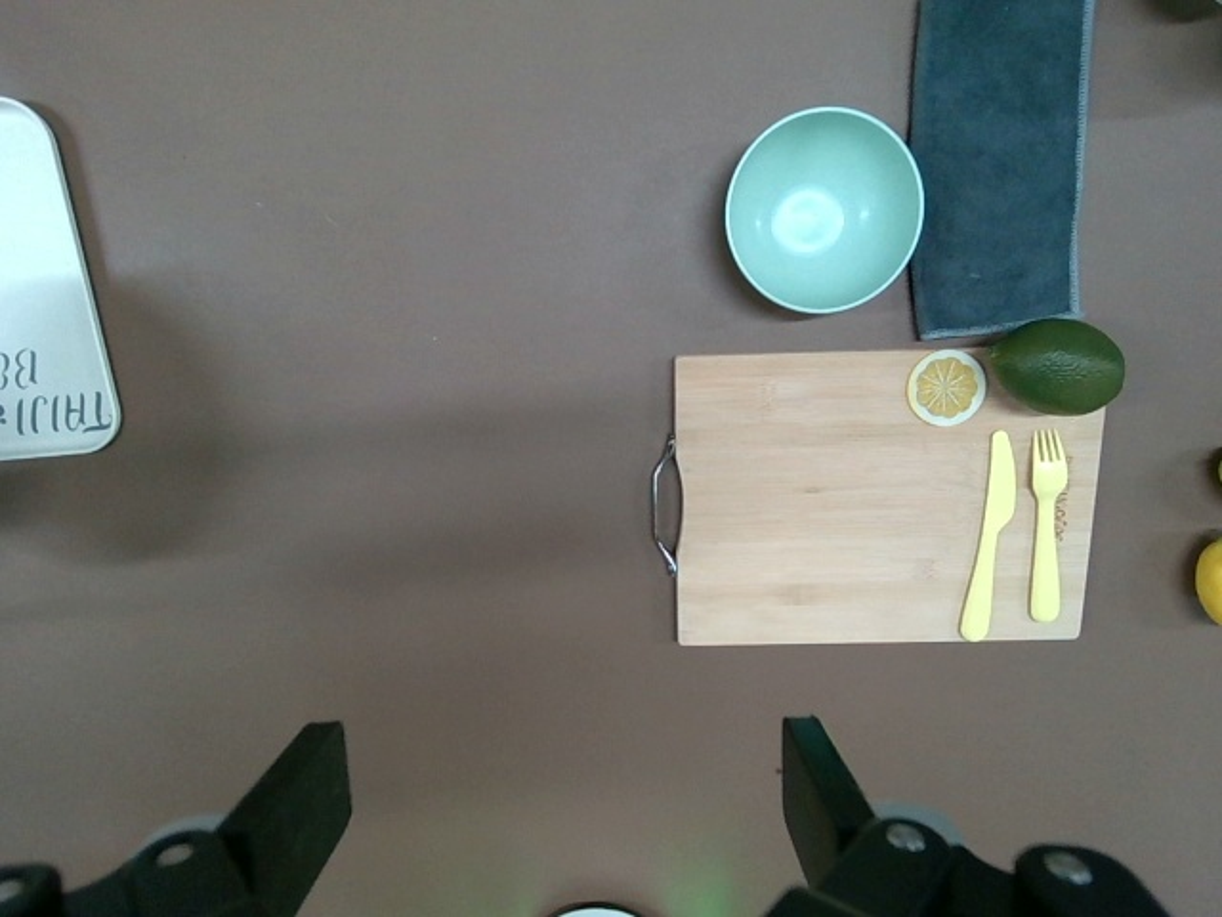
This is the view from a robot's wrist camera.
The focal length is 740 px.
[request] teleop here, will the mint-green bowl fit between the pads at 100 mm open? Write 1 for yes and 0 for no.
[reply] 0
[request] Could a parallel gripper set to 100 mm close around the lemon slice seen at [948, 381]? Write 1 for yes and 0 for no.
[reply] 1
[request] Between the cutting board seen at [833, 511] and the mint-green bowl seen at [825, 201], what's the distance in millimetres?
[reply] 233 mm
